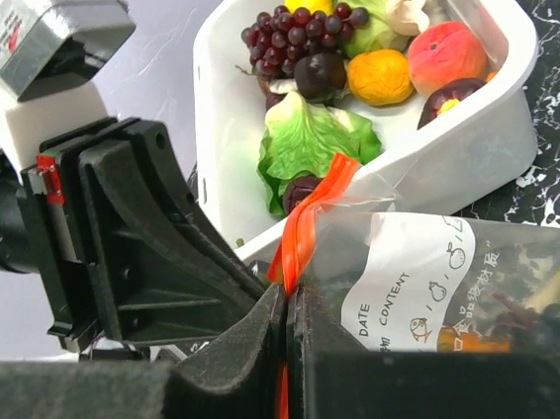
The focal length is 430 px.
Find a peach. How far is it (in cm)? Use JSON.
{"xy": [447, 58], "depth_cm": 40.2}
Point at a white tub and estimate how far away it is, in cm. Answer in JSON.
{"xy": [447, 162], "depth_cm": 32.6}
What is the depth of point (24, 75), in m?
0.149
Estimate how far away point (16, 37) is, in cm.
14.5
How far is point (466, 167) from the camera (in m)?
0.341
